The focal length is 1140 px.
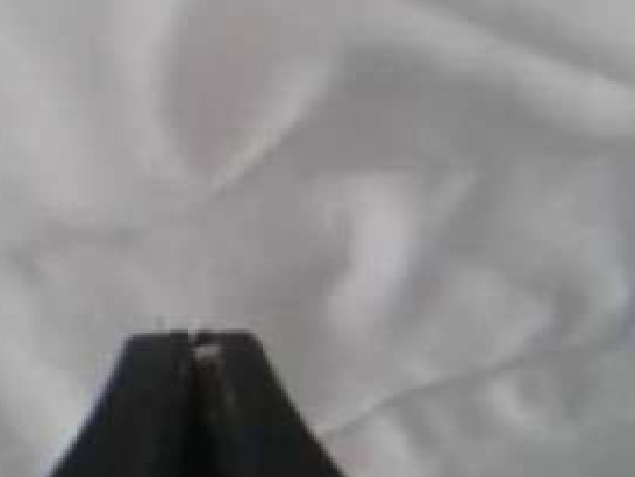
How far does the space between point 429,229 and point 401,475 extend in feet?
0.14

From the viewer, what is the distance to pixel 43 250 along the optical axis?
6.17 inches

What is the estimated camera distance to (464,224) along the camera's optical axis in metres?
0.16

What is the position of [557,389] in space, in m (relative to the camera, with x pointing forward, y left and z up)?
(0.181, -0.035, -0.022)

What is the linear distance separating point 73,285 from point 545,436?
0.08m

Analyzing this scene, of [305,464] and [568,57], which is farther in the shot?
[568,57]

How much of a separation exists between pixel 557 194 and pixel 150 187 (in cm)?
5.5

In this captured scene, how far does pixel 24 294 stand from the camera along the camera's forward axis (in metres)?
0.16

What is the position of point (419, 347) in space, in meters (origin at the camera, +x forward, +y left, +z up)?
(0.171, -0.014, -0.016)

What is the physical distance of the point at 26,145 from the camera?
14.3cm

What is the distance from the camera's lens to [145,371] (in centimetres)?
10.6

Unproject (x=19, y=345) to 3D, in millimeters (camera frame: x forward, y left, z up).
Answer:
(163, 43, -15)

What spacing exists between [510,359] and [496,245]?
0.072 feet

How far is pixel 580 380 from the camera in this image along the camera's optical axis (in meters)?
0.18

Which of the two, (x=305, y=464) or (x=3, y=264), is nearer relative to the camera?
(x=305, y=464)

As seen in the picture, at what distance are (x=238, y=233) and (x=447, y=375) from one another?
0.131 ft

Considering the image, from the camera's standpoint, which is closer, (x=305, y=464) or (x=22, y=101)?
(x=305, y=464)

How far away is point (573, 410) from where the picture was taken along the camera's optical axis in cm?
18.3

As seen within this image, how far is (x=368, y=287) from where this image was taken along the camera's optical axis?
164 millimetres

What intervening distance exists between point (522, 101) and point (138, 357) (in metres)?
0.07

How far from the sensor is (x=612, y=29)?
0.14m
